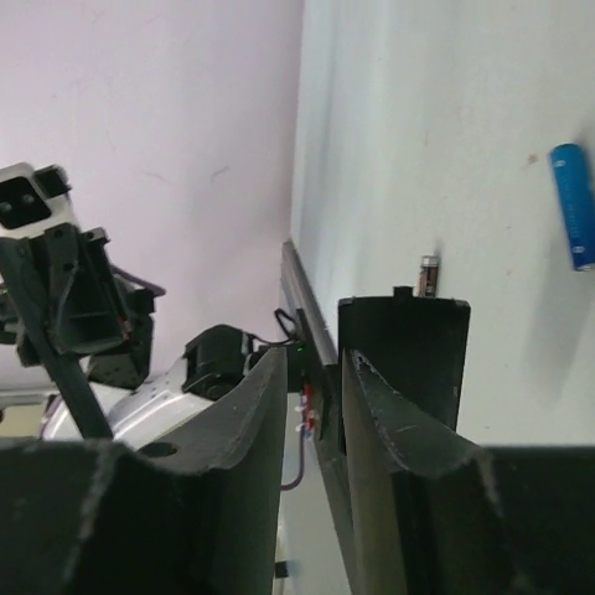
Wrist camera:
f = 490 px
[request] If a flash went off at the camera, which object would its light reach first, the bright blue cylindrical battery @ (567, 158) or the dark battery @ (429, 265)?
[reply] the bright blue cylindrical battery
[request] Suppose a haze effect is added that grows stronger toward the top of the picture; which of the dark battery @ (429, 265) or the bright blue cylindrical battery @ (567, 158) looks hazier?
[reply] the bright blue cylindrical battery
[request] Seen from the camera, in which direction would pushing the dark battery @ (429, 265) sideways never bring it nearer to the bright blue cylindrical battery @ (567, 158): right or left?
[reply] left
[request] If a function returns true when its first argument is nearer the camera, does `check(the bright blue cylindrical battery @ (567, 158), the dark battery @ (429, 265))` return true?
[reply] yes
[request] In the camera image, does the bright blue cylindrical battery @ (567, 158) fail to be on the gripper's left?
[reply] yes
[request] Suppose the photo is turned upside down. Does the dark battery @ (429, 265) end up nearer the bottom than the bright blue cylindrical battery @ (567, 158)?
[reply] no
